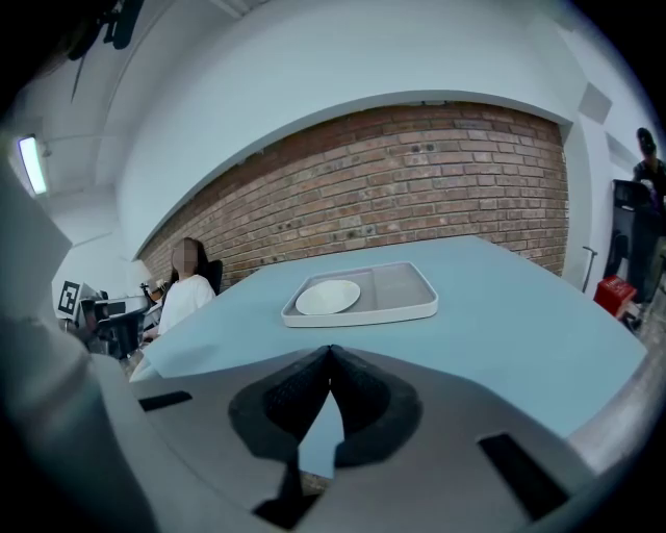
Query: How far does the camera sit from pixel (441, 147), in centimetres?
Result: It's about 54 centimetres away.
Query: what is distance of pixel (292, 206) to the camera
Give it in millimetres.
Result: Its depth is about 832 millimetres.
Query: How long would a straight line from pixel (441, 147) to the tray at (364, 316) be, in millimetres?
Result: 853 millimetres or so.
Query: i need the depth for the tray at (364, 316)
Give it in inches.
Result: Close to 11 inches.
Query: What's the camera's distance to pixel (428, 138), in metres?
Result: About 0.55 metres.
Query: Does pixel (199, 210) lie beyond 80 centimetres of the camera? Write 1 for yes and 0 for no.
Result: 1
